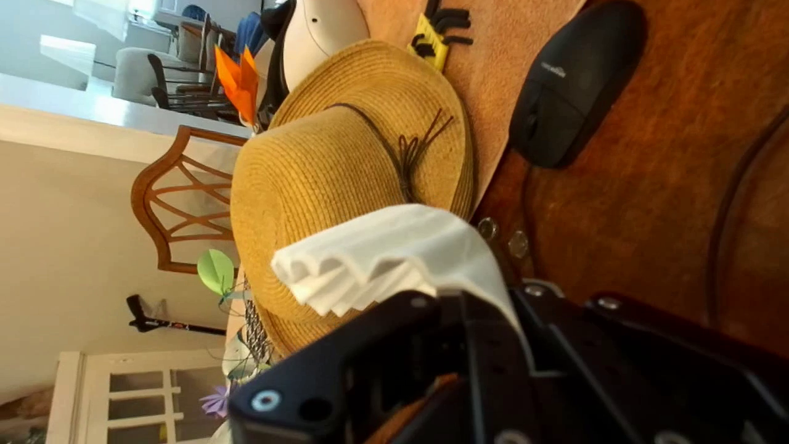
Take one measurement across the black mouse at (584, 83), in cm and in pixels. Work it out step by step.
Physical size ≈ 5.5 cm
Endpoints: (538, 53), (613, 103)
Size in pixels = √((613 - 538)² + (103 - 53)²) = 90 px
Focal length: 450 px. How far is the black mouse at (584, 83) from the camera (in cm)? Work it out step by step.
Distance = focal length × physical size / size in pixels = 450 × 5.5 / 90 = 27.5 cm
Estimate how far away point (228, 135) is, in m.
1.248
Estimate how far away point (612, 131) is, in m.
0.268
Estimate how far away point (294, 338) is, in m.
0.464
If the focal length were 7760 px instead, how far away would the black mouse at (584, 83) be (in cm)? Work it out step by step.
Distance = focal length × physical size / size in pixels = 7760 × 5.5 / 90 = 474.2 cm
